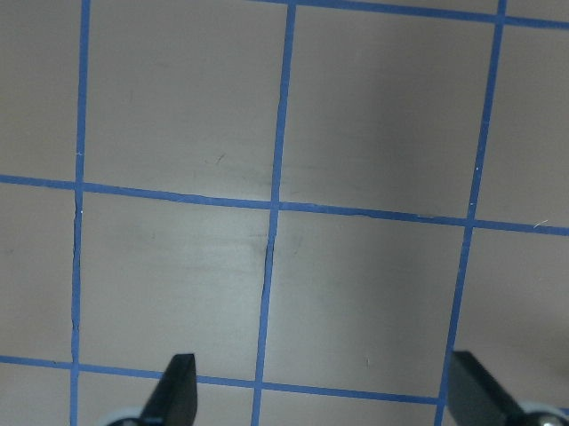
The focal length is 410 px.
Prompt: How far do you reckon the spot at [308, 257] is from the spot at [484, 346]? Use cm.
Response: 25.5 cm

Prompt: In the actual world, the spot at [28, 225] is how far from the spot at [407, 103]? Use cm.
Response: 48.9 cm

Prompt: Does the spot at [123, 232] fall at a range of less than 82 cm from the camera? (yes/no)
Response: yes

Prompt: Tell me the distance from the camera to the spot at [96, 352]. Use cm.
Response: 53.4 cm

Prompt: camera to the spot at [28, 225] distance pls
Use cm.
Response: 51.2 cm

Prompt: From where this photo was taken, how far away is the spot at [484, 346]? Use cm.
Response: 52.5 cm

